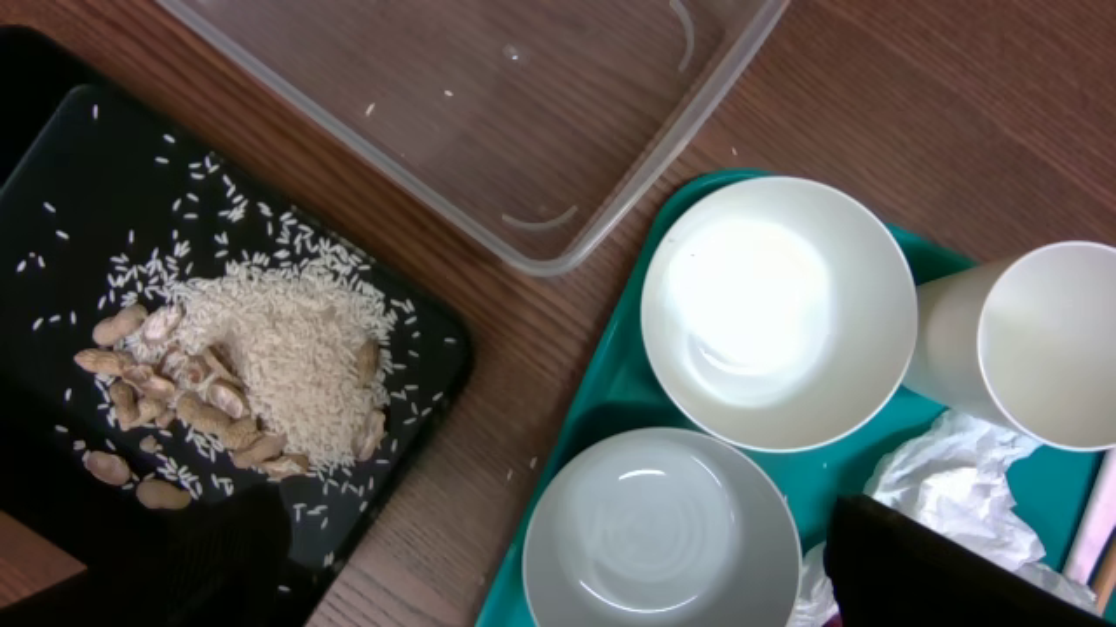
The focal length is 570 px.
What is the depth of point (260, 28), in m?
0.292
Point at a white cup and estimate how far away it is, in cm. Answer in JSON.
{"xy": [1013, 363], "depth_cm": 25.6}
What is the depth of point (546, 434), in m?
0.292
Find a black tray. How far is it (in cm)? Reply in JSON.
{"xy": [88, 171], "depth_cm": 29.0}
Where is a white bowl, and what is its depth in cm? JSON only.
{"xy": [660, 547], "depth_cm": 28.5}
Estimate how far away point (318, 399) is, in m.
0.279
